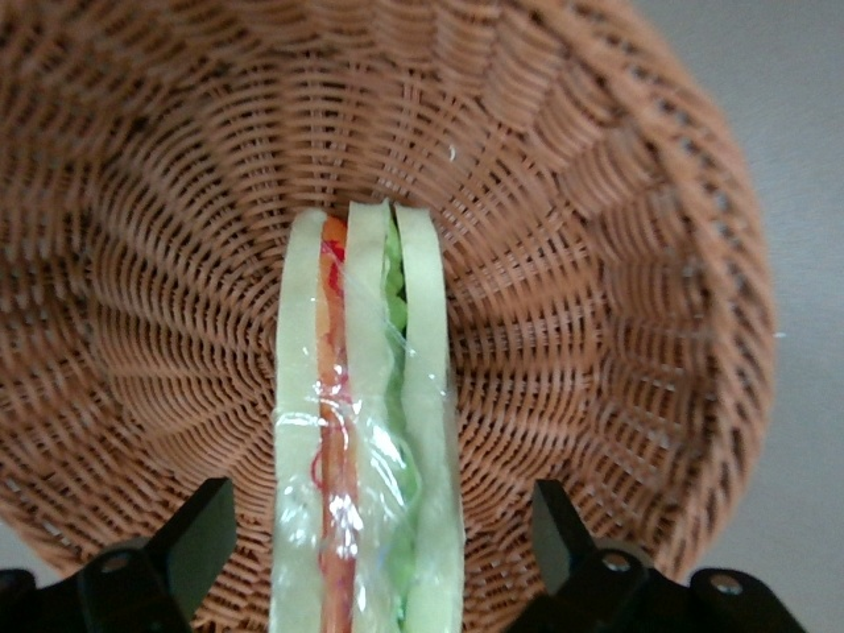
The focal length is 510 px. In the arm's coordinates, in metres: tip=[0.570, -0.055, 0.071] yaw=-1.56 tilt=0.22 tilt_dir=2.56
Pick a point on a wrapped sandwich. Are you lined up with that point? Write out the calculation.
Wrapped sandwich: pixel (367, 435)
Going straight down, the gripper lands at: (387, 487)
Offset right in the image: about -0.001 m
Offset up in the image: about 0.030 m
Image right, in the arm's axes = (cos(yaw), sin(yaw)) = (cos(-1.56), sin(-1.56)) = (0.011, -1.000)
Image up, in the arm's axes = (-sin(yaw), cos(yaw)) = (1.000, 0.011)
Move = offset right * image right + offset up * image up = -0.001 * (0.011, -1.000) + 0.030 * (1.000, 0.011) = (0.030, 0.001) m
Target = tip + move = (0.570, -0.055) + (0.030, 0.001) = (0.600, -0.054) m
Distance to move = sqrt(0.030^2 + 0.001^2) = 0.030 m
Lined up (within 0.02 m)? 0.030 >= 0.02, so no
